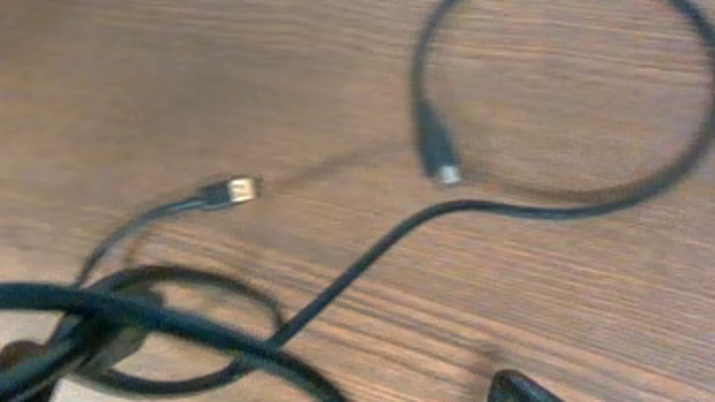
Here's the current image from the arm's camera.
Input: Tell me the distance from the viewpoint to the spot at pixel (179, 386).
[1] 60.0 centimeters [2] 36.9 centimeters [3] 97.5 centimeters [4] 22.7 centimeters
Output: [2] 36.9 centimeters
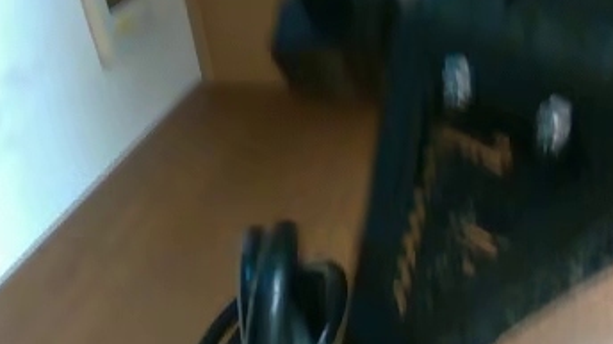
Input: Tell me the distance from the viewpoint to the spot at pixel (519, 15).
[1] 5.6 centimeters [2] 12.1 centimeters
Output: [2] 12.1 centimeters
